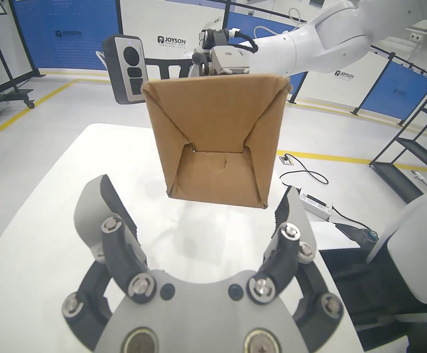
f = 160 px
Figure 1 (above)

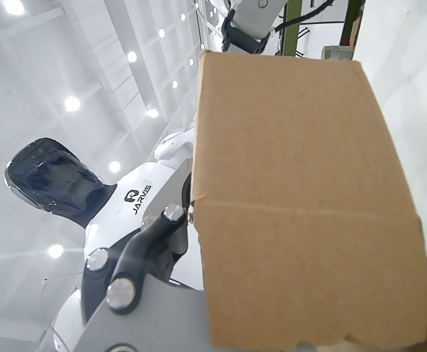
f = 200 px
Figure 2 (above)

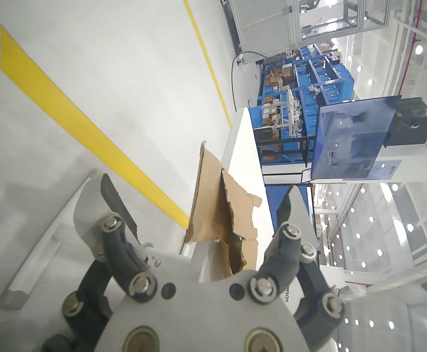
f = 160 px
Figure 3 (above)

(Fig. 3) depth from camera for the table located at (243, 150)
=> About 25.9 centimetres.
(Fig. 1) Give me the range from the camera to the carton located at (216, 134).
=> About 10.2 centimetres.
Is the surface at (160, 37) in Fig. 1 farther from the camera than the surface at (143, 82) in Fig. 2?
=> No.
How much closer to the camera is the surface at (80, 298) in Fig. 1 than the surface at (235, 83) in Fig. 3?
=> 238.1 centimetres.
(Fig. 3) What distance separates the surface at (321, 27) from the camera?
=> About 225.4 centimetres.
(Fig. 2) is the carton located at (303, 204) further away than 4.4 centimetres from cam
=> Yes.
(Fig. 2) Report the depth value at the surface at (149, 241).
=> About 7.4 centimetres.
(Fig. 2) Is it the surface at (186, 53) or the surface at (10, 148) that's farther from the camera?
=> The surface at (186, 53).
